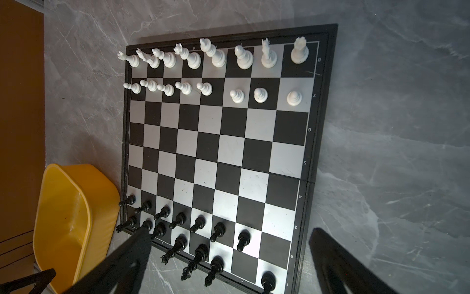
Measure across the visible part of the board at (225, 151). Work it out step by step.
Real span ≈ 31.5 cm
Endpoints: (219, 278), (231, 35)
Span in the image = √((231 - 219)² + (278 - 35)²) = 243 px
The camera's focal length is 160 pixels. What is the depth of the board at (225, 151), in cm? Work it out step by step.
Depth = focal length · real span / span in the image = 160 · 31.5 / 243 = 20.7 cm
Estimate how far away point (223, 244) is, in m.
0.234
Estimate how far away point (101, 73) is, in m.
0.348
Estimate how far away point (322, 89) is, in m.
0.177
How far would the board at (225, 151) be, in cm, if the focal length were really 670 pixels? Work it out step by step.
Depth = focal length · real span / span in the image = 670 · 31.5 / 243 = 86.9 cm
